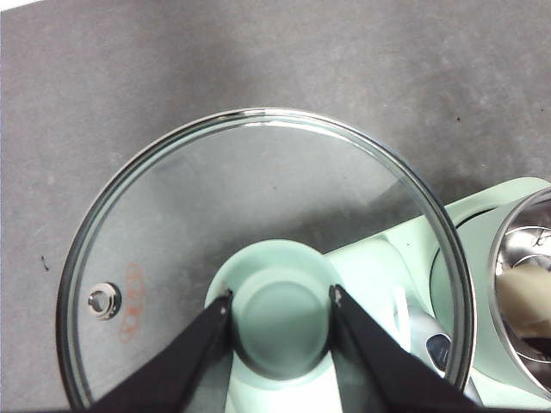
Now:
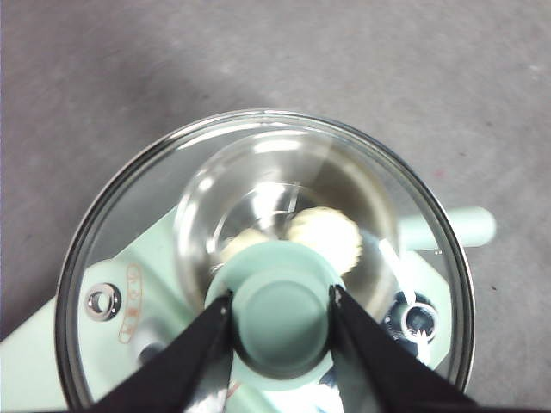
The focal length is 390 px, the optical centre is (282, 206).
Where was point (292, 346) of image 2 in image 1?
moved
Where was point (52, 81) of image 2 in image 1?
[332, 58]
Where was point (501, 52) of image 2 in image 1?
out of view
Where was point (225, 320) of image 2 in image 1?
on the gripper
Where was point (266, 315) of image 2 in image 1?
moved
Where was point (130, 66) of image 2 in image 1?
[401, 68]
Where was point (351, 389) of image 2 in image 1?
on the gripper
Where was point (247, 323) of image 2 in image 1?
moved
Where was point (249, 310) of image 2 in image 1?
moved
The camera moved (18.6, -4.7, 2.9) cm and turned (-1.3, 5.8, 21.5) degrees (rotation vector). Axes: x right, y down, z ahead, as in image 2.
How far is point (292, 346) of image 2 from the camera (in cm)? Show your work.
Same point in image 1: it moved, so can't triangulate
Depth by eye ≈ 10.2 cm
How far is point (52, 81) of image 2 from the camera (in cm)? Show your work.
Same point in image 1: (332, 58)
Lens distortion: small
With the camera's turn undone = (332, 58) rotated by (1.3, -5.8, -21.5) degrees = (234, 47)
Shift in x = 234 - 52 = 182 px
Pixels from centre = 234 - 282 = -48 px
Depth = (focal length × move right - pixels from centre × move ahead) / shift = (390 × 18.6 - (-48) × 2.9) / 182 = (7254 - (-139.2)) / 182 = 7393.2 / 182 = 40.6 cm
